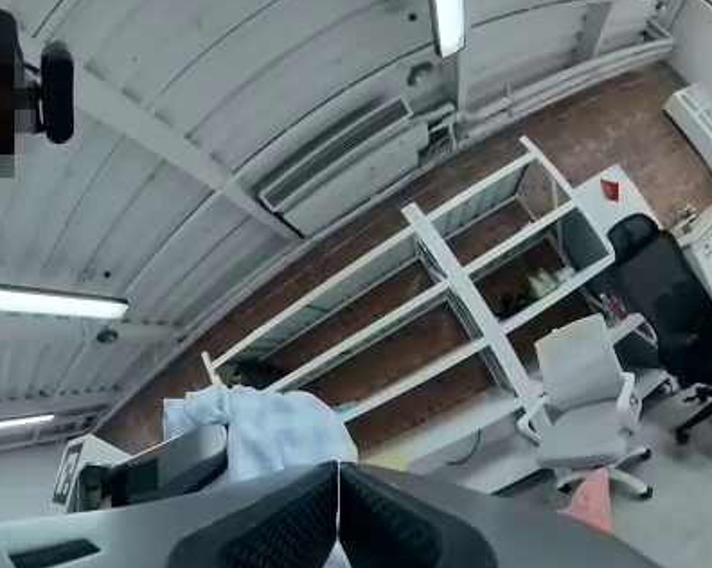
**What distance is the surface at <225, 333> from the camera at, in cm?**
295.0

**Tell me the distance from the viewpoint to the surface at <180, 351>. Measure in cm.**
302.2

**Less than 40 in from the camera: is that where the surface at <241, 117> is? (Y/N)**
N.

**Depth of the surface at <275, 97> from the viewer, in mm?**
1666

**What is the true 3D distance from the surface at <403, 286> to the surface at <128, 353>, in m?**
3.769

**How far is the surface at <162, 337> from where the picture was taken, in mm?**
2988

